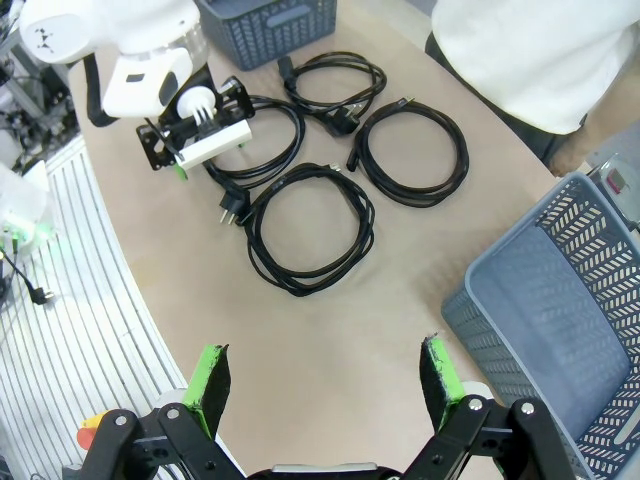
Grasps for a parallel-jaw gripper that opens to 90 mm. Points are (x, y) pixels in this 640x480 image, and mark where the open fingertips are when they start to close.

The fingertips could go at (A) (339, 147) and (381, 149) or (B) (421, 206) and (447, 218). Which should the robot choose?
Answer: A

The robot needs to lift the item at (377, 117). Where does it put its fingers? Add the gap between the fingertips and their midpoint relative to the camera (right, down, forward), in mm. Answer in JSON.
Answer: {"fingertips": [[449, 162], [473, 170]], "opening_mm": 38, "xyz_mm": [201, -115, 481]}

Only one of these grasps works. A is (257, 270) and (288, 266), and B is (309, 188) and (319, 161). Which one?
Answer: B

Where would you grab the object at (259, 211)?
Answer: [[261, 185], [278, 210]]

